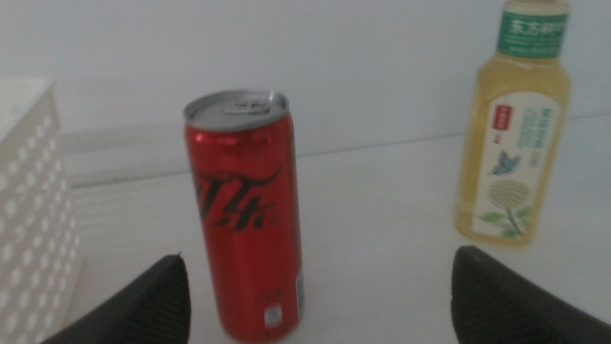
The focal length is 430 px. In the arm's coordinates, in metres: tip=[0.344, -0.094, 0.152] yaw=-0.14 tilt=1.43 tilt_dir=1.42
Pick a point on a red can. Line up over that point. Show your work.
Red can: at (246, 215)
Spot straight below the gripper: below the picture
Offset right in the picture: about -0.032 m
Offset up in the picture: about 0.086 m
Picture right, in the arm's axes = (cos(yaw), sin(yaw)) = (cos(-0.14), sin(-0.14)) = (0.990, -0.140)
Picture up, in the arm's axes = (-sin(yaw), cos(yaw)) = (0.140, 0.990)
Move = offset right * picture right + offset up * picture up = -0.032 * (0.990, -0.140) + 0.086 * (0.140, 0.990) = (-0.020, 0.090) m
Target = tip + move = (0.344, -0.094) + (-0.020, 0.090) = (0.324, -0.004) m
Distance to move = sqrt((-0.020)^2 + 0.090^2) = 0.092 m
Lined up to begin with (within 0.02 m)? 0.092 >= 0.02, so no
